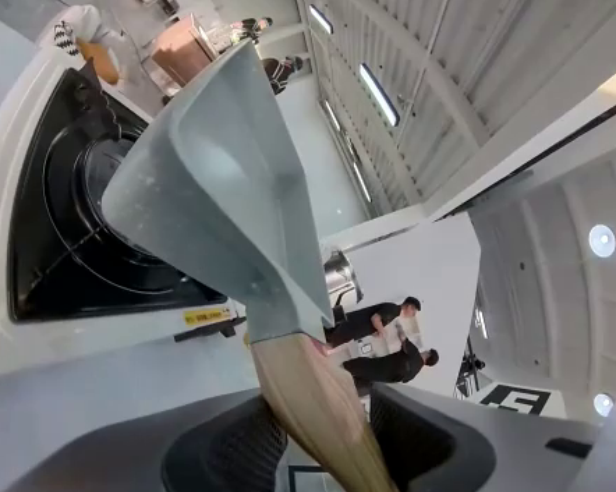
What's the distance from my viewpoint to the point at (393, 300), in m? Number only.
3.474
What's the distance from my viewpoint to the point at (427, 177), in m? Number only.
2.896
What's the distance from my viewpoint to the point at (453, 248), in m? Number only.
3.503
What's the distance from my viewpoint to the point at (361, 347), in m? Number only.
3.390
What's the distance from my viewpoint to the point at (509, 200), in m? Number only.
3.453
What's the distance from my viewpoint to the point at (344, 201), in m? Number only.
5.837
